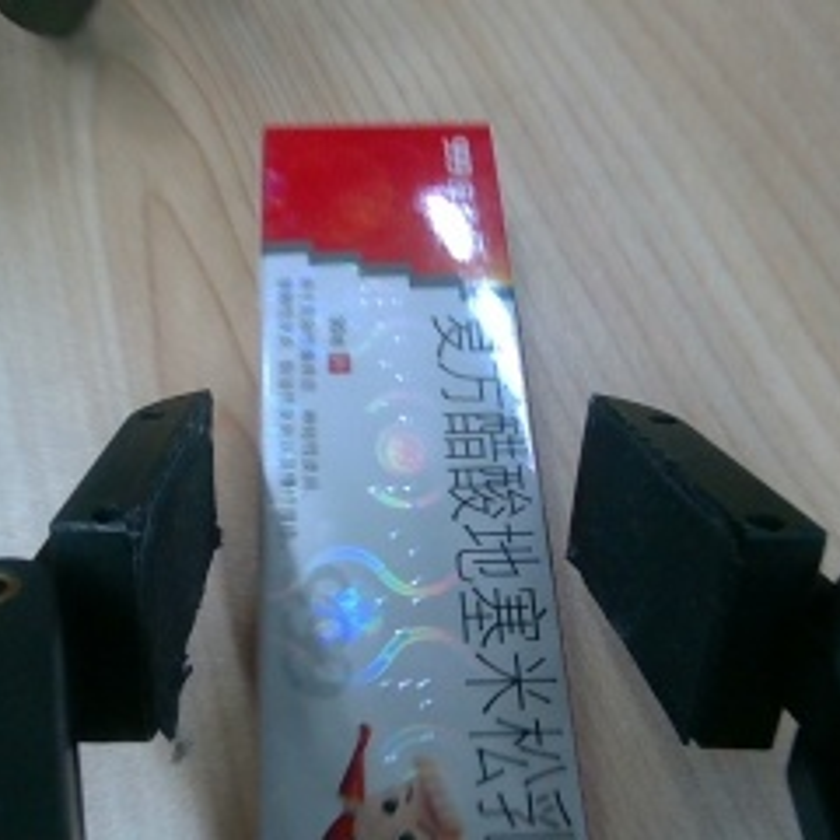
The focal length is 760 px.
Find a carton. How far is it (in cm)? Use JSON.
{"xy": [404, 509], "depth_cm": 10.5}
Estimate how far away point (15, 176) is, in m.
0.155
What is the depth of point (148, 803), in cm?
11.3
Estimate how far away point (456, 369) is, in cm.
11.3
